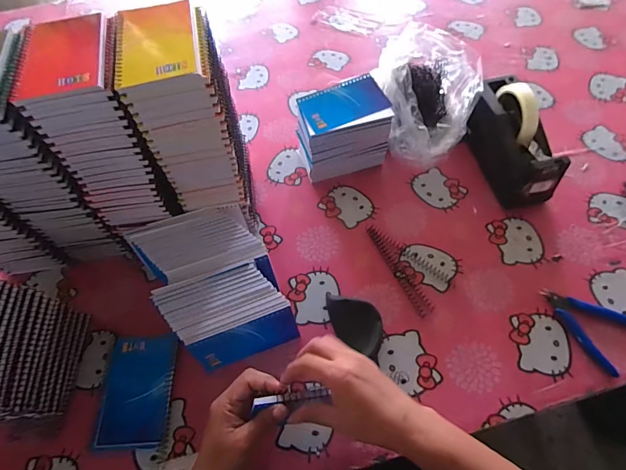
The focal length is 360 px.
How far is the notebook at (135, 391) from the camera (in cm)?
46.9
